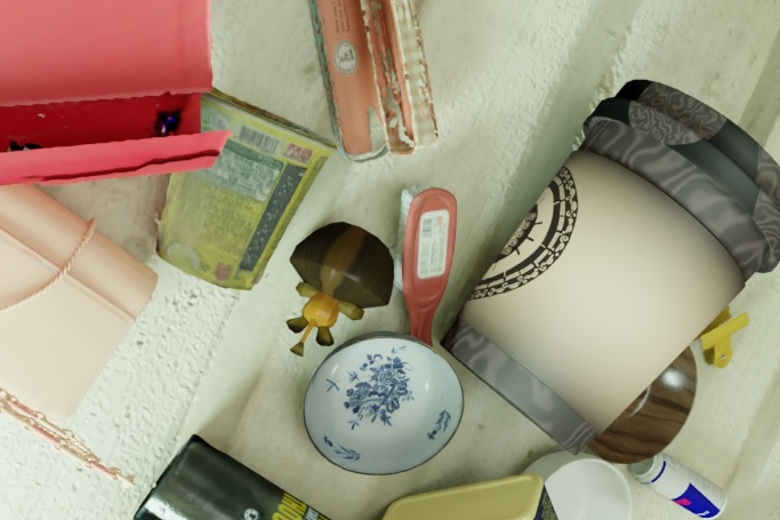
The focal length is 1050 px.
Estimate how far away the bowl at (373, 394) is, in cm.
75.3
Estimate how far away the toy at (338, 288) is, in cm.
72.0
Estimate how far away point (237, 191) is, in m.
0.612
